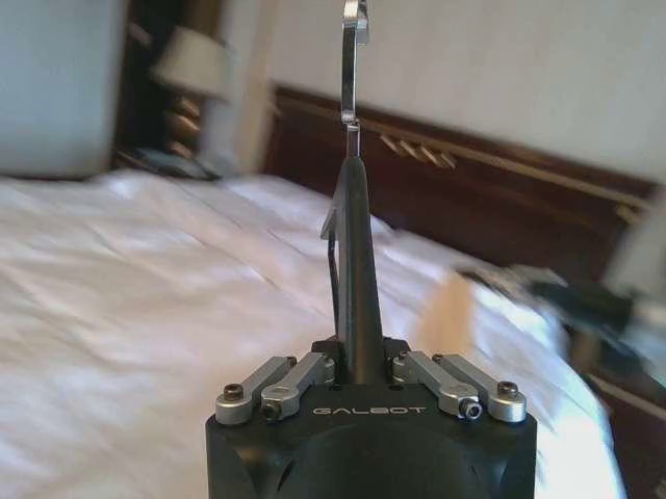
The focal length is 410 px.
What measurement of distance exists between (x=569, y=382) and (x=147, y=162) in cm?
223.0

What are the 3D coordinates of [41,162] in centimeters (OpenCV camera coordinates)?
(-227.2, -71.1, 313.6)

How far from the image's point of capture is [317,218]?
74.42 inches

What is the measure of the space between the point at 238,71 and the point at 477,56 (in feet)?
4.859

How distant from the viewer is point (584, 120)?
5.472ft

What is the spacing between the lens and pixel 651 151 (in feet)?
5.143

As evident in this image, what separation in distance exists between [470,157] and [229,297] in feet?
4.425

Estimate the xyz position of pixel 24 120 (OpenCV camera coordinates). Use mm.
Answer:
(-2259, -979, 2952)

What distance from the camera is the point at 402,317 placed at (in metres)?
1.063

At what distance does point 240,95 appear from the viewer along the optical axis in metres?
2.600

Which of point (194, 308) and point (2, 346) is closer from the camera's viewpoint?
point (2, 346)

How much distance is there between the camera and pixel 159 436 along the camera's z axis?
0.584 metres

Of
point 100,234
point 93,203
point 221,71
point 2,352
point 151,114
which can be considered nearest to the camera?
point 2,352

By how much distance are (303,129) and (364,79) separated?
0.433 meters

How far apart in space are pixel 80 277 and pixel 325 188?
1.541 meters

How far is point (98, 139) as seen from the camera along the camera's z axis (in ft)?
11.205

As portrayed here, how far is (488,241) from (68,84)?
3.240 metres

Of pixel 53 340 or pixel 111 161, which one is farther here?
pixel 111 161

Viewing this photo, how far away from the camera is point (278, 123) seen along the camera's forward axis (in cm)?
240.9

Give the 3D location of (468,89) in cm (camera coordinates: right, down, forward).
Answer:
(61.7, -76.2, 188.5)

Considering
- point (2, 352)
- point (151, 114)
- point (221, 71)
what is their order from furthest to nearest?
point (151, 114) → point (221, 71) → point (2, 352)

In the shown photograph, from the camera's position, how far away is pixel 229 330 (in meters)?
0.882

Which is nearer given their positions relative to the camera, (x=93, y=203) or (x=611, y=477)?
(x=611, y=477)
